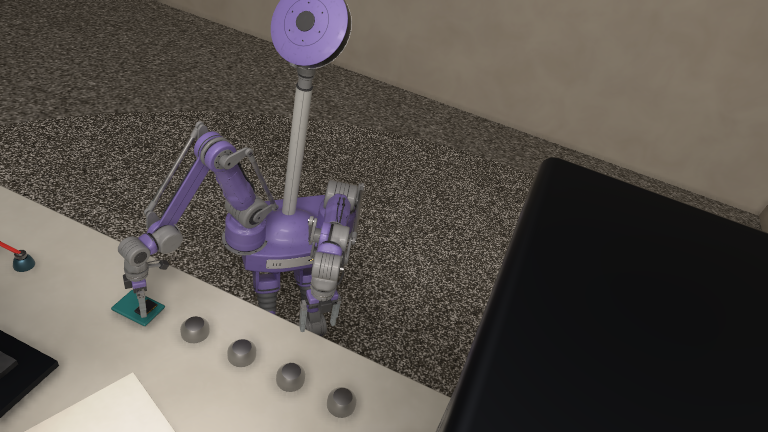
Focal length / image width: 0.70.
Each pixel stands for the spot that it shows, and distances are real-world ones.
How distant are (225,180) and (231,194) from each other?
0.09 metres

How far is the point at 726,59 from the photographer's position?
3993mm

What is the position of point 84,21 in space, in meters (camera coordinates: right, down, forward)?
(-2.796, -1.815, 5.082)

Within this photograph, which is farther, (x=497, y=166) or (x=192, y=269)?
(x=497, y=166)

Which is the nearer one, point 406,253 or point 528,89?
point 406,253

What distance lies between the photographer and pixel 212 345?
1.77 meters

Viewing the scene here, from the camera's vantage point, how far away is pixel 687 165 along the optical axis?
451.3 centimetres

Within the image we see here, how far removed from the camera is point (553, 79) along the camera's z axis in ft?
14.96

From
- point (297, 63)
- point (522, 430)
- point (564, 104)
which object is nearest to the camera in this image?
point (522, 430)

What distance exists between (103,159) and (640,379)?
3.79 meters

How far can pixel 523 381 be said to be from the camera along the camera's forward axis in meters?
0.46

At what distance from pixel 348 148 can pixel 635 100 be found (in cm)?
234.8

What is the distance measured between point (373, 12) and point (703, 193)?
323.6 cm

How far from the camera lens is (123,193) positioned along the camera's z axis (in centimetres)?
339.0

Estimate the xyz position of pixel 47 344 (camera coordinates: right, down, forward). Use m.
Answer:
(-1.033, 0.394, 1.671)

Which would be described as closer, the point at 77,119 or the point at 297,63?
the point at 297,63

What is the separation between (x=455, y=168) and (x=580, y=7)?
1556 millimetres

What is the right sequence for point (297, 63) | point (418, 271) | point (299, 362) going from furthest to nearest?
1. point (418, 271)
2. point (299, 362)
3. point (297, 63)

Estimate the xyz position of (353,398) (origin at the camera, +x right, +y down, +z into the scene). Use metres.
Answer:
(-0.093, 0.558, 1.666)

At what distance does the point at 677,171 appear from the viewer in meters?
4.57

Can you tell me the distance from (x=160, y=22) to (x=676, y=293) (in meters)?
5.74

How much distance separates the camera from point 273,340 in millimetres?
1824

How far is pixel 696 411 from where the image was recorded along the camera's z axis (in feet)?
1.55
